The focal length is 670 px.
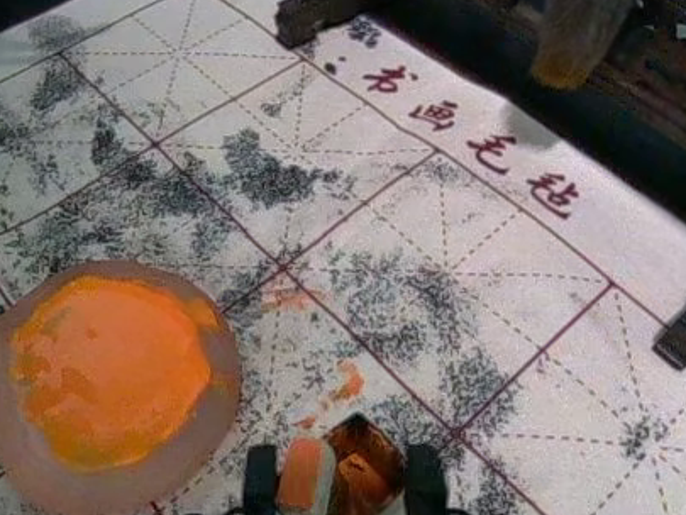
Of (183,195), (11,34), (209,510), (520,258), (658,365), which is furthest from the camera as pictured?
(11,34)

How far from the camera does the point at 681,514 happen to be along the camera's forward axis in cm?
23.1

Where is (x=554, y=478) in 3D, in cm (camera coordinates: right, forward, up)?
(7.4, 23.6, -7.8)

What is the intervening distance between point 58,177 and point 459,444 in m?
0.220

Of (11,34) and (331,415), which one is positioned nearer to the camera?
(331,415)

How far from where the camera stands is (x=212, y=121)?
1.102ft

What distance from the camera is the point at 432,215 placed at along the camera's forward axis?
11.84 inches

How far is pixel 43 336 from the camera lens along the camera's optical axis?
0.818ft

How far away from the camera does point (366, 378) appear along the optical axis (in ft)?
0.844

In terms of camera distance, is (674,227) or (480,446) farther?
(674,227)

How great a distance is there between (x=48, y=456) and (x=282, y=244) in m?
0.126

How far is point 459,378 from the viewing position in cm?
25.8

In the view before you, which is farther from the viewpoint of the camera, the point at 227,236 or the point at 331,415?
the point at 227,236

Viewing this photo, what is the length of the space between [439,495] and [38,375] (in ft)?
0.533

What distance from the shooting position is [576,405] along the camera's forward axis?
25.1 centimetres

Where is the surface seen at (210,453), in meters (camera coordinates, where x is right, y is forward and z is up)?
(-0.047, 0.234, -0.069)

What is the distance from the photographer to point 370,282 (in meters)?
0.282

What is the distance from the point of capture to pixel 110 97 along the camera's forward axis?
0.345m

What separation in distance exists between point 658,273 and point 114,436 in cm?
22.6

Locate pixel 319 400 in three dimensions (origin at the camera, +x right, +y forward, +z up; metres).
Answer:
(-0.009, 0.252, -0.054)

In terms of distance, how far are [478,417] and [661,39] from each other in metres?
0.155

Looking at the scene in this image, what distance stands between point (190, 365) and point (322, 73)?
18.6 centimetres

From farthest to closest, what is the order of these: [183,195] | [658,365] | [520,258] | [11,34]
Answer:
[11,34]
[183,195]
[520,258]
[658,365]
